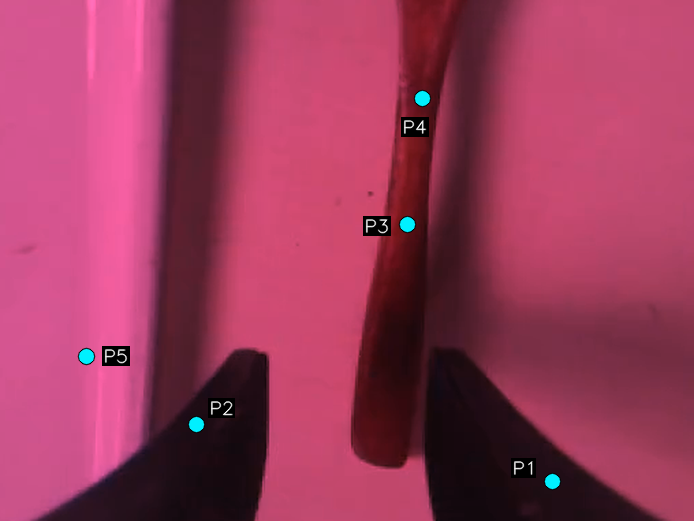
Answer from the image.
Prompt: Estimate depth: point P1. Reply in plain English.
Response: It's 78 millimeters away.

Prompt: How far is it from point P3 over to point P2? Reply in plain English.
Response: 66 millimeters

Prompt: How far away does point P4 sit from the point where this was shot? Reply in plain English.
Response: Point P4 sits about 128 millimeters away.

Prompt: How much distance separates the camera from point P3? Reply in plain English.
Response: It's about 140 millimeters away.

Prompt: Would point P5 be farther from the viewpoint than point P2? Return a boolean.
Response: True

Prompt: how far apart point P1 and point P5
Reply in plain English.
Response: roughly 132 millimeters

